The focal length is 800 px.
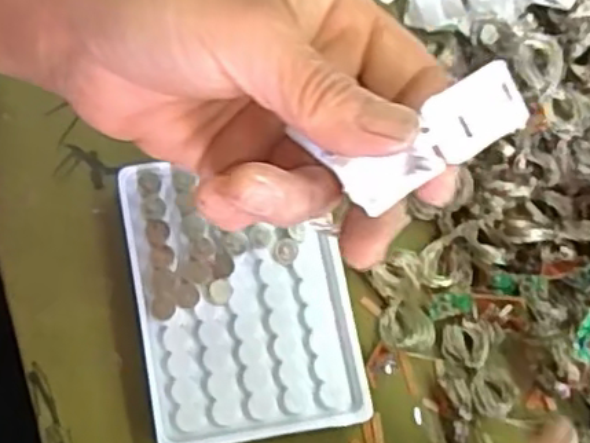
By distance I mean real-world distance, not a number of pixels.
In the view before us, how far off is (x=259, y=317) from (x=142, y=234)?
6.5cm

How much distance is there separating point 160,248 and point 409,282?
0.117 metres

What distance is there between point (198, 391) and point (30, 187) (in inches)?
5.06

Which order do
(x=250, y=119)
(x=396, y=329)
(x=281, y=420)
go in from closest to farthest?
(x=250, y=119)
(x=281, y=420)
(x=396, y=329)

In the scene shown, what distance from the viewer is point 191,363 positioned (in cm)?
35.1

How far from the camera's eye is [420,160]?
9.62 inches

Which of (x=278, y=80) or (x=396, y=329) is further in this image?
(x=396, y=329)

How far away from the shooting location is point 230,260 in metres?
0.360

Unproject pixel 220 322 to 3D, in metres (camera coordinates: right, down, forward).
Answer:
(-0.033, 0.045, 0.356)

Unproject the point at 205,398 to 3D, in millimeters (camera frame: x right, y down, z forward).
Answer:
(-39, 77, 348)

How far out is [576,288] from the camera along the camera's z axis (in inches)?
15.27

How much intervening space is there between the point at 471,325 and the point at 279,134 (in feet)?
0.559

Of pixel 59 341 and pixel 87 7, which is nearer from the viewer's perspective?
pixel 87 7

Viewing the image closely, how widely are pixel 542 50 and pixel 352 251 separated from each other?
19.9 centimetres

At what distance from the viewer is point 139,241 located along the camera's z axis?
1.181 feet

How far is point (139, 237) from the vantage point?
360 millimetres

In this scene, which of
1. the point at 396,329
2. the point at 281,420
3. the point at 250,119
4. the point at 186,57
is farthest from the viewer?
the point at 396,329

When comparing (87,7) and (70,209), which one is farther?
(70,209)

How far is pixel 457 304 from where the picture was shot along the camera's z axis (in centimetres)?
38.6

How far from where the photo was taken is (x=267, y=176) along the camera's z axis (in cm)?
22.2

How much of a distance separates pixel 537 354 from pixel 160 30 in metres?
0.243

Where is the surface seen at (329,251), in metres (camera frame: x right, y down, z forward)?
(0.015, 0.013, 0.368)

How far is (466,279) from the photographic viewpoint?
397mm
